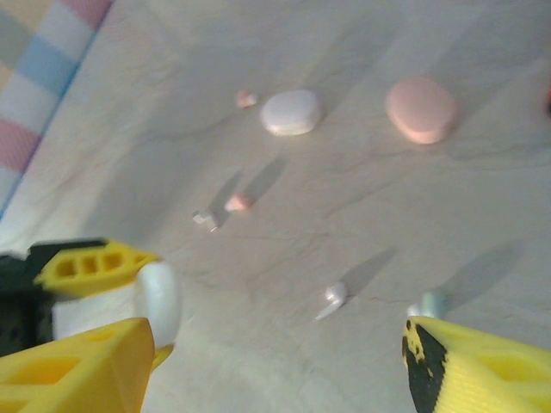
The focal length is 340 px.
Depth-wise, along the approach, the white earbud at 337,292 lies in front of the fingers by 0.14 m.
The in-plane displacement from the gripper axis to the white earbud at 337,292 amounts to 0.05 m to the right and 0.10 m down.
